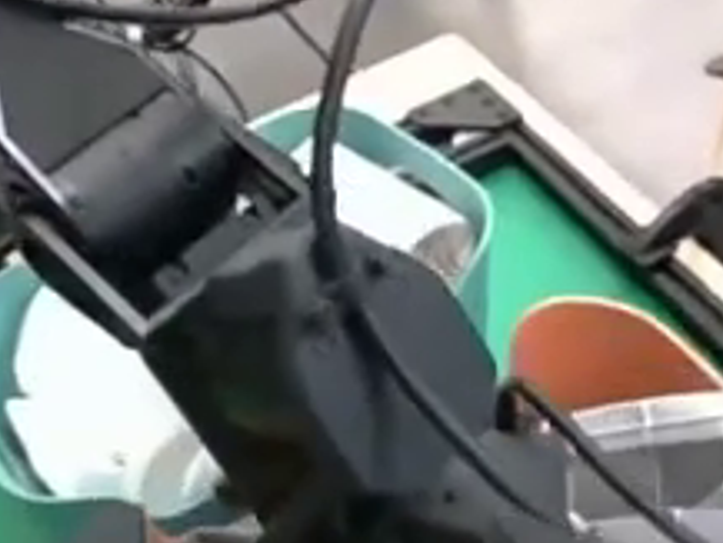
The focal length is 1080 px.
Measured in 3D, the distance from the surface at 598,218 to the surface at 318,344 is 42.2 cm.
In the real scene, the surface at 464,231 and the surface at 588,38 are separated by 197.3 cm, point to point.
Between the surface at 598,218 and the surface at 318,344, the one lying at greater depth is the surface at 598,218.
